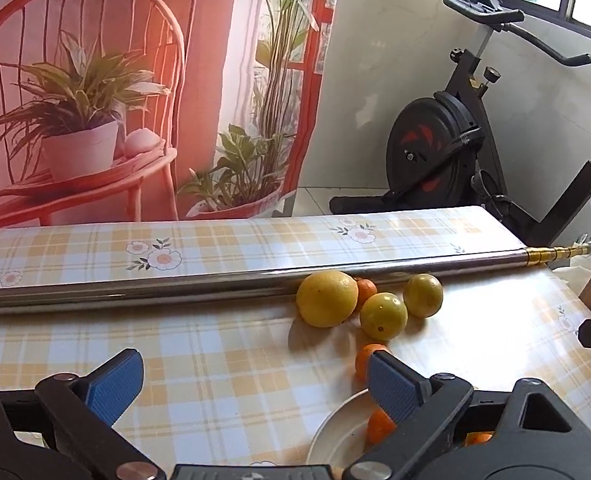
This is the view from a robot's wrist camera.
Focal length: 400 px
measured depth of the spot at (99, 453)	5.9 cm
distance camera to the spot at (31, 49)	41.0 cm
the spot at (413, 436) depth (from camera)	7.1 cm
